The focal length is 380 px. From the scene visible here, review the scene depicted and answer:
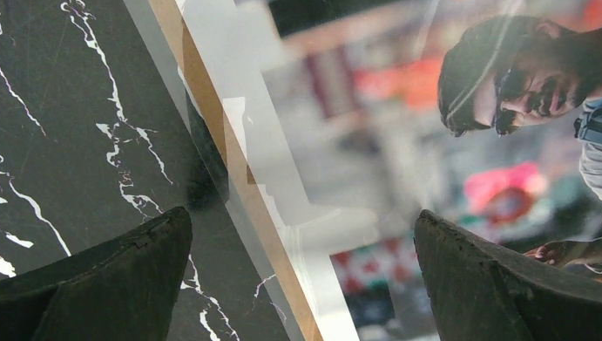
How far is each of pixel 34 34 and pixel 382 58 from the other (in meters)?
0.113

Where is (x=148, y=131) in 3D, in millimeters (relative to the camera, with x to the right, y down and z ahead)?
(-55, -14, 138)

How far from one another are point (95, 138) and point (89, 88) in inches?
0.75

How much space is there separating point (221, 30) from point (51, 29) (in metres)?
0.056

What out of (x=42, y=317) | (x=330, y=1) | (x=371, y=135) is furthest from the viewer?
(x=371, y=135)

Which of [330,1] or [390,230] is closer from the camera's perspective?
[330,1]

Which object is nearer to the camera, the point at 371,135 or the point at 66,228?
the point at 371,135

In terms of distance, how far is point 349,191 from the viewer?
144mm

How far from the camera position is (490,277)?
0.289ft

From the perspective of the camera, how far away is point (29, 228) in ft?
0.530

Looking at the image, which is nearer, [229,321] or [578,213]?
[578,213]

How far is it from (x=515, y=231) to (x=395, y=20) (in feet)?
0.324

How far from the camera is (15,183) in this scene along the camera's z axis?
0.151 meters

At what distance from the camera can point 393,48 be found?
118 millimetres

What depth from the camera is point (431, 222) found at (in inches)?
5.14

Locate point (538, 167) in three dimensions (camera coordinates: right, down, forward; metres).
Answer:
(0.088, -0.001, 0.137)

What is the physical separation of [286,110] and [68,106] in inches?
3.06

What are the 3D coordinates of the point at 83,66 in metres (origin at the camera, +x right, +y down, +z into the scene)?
(-0.073, -0.035, 0.127)

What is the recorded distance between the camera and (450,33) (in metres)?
0.116

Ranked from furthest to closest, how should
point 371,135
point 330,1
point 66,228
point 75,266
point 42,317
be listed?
point 66,228
point 371,135
point 330,1
point 75,266
point 42,317

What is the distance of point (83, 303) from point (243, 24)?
0.285 feet

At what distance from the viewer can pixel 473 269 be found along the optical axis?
97 millimetres

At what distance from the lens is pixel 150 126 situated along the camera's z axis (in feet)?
0.449
